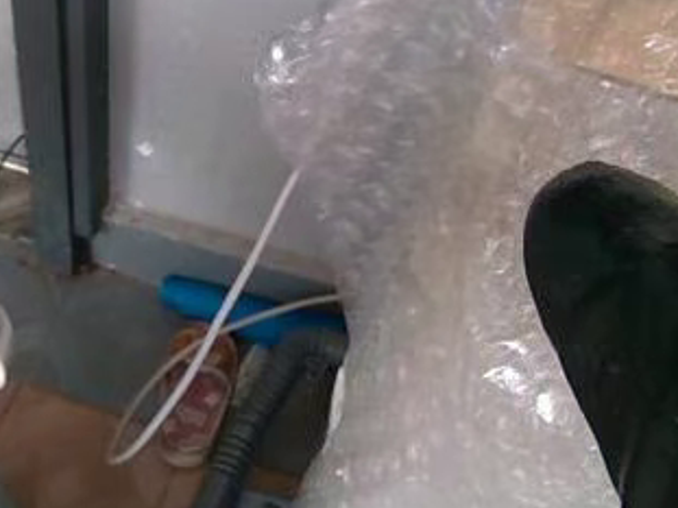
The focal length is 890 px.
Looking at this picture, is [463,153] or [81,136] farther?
[81,136]

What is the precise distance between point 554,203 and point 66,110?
2.709ft

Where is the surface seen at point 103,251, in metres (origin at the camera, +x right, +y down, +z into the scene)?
(-0.273, -0.002, 1.006)

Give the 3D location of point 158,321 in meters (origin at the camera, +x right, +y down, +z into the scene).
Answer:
(-0.206, 0.077, 0.998)

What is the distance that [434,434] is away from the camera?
0.21 m

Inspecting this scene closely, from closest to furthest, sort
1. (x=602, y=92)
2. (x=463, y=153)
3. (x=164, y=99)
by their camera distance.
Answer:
(x=602, y=92) → (x=463, y=153) → (x=164, y=99)

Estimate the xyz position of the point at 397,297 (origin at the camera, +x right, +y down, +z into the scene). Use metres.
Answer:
(0.013, 0.010, 0.207)

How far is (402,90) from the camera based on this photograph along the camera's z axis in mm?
172

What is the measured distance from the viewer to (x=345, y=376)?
0.24m

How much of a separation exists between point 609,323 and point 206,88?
31.76 inches

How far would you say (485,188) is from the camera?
0.17 meters

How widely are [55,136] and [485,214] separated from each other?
785 millimetres

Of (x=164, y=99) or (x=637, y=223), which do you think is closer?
(x=637, y=223)

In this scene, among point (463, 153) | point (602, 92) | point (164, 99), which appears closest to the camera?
point (602, 92)

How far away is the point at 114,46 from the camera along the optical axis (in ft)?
2.78

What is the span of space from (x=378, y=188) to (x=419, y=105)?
33 millimetres

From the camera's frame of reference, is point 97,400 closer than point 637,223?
No

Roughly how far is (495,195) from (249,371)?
0.81 metres

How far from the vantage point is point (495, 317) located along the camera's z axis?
17.7 cm

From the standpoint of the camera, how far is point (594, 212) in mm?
97

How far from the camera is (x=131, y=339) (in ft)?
3.22

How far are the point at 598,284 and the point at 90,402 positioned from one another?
90.6 cm

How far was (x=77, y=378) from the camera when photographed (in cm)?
94.6
